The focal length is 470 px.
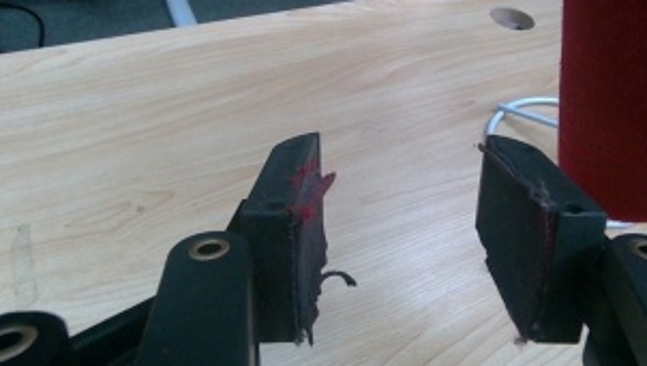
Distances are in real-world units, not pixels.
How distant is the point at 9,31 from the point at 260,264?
1.754 meters

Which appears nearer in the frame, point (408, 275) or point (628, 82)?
point (628, 82)

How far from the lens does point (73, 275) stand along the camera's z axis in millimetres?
259

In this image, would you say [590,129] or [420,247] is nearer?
[590,129]

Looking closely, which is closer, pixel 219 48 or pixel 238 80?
pixel 238 80

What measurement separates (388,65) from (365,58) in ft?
0.073

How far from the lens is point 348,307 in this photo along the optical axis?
253 millimetres

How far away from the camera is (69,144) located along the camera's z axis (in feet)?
1.060

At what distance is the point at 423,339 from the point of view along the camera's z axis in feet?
0.796

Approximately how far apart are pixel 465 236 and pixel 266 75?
0.209 m

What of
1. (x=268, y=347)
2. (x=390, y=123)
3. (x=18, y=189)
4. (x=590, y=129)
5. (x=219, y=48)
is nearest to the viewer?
(x=590, y=129)

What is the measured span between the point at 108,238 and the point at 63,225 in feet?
0.094

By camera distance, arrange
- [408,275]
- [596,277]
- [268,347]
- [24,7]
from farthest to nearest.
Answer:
[24,7], [408,275], [268,347], [596,277]

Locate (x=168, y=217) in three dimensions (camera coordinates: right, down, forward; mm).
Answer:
(-92, 20, 287)

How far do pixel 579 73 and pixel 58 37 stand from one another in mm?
1666

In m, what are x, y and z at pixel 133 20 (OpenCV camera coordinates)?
(-0.622, -0.539, 1.547)

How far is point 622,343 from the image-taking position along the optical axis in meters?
0.066

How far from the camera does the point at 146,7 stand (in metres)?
1.607

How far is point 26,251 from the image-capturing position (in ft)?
0.879

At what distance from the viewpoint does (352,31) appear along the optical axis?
17.53 inches

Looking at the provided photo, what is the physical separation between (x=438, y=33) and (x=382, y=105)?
141mm

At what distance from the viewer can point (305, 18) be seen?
0.456 metres

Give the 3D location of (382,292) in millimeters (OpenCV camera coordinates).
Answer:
(33, 60, 260)
